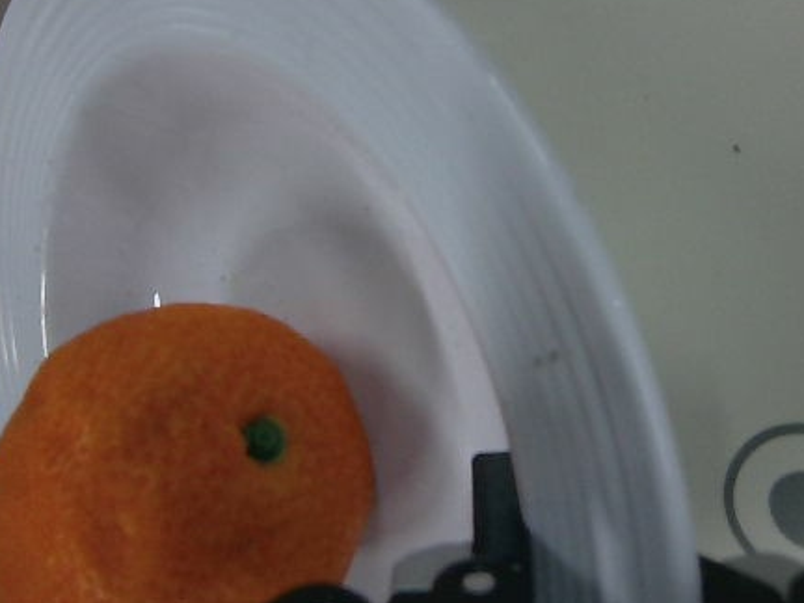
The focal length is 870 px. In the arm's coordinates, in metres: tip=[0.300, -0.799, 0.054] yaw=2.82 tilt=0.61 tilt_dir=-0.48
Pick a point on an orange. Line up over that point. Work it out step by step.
Orange: pixel (179, 479)
Going straight down, the gripper lands at: (629, 441)
Offset right in the picture ≈ -0.033 m
Offset up in the picture ≈ 0.014 m (measured parallel to the ground, though from here the point appears below the landing spot)
Picture right, in the arm's axes = (cos(yaw), sin(yaw)) = (cos(2.82), sin(2.82)) = (-0.949, 0.316)
Picture up, in the arm's axes = (-sin(yaw), cos(yaw)) = (-0.316, -0.949)
Move = offset right * picture right + offset up * picture up = -0.033 * (-0.949, 0.316) + 0.014 * (-0.316, -0.949) = (0.027, -0.024) m
Target = tip + move = (0.300, -0.799) + (0.027, -0.024) = (0.327, -0.823) m
Length of the move = sqrt(0.027^2 + (-0.024)^2) = 0.036 m
Lined up already (within 0.02 m)? 0.036 >= 0.02, so no
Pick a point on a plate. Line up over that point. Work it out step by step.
Plate: pixel (237, 112)
Going straight down, the gripper lands at: (629, 441)
Offset right in the picture ≈ -0.045 m
Offset up in the picture ≈ 0.075 m
Picture right, in the arm's axes = (cos(yaw), sin(yaw)) = (cos(2.82), sin(2.82)) = (-0.949, 0.316)
Picture up, in the arm's axes = (-sin(yaw), cos(yaw)) = (-0.316, -0.949)
Move = offset right * picture right + offset up * picture up = -0.045 * (-0.949, 0.316) + 0.075 * (-0.316, -0.949) = (0.019, -0.085) m
Target = tip + move = (0.300, -0.799) + (0.019, -0.085) = (0.319, -0.884) m
Length of the move = sqrt(0.019^2 + (-0.085)^2) = 0.087 m
Lined up already (within 0.02 m)? 0.087 >= 0.02, so no
